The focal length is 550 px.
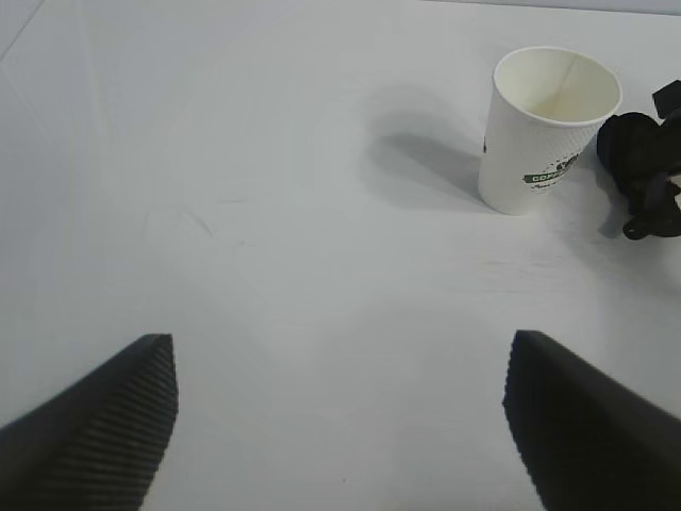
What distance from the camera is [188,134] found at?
1.632 feet

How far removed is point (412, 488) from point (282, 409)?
0.09 m

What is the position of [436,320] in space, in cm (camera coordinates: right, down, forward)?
(6.4, 5.7, 39.0)

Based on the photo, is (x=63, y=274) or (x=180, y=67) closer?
(x=63, y=274)

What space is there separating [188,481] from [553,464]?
0.27 metres

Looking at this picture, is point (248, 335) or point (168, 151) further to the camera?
point (168, 151)

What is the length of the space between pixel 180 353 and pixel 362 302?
0.13 m

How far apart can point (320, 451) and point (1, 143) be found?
38.2 centimetres

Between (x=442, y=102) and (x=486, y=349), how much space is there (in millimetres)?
268

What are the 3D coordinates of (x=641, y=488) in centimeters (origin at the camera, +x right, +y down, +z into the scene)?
(4.0, 3.3, 7.5)

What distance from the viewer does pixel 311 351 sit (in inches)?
14.66

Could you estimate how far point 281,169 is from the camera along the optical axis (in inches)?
18.77

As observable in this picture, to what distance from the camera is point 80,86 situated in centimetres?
52.7

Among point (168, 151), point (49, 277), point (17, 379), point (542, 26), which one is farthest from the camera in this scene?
point (542, 26)

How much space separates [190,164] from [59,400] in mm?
407

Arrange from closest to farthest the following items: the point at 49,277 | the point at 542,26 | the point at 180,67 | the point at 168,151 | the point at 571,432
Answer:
the point at 571,432, the point at 49,277, the point at 168,151, the point at 180,67, the point at 542,26

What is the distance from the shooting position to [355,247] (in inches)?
16.86

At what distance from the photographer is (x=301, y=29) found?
601mm

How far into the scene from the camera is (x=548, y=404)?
4.09 inches

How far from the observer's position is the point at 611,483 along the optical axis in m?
0.08

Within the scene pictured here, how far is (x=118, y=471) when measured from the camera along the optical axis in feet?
0.31

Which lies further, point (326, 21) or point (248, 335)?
point (326, 21)

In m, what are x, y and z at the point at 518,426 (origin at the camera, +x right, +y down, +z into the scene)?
(0.037, 0.040, 0.118)
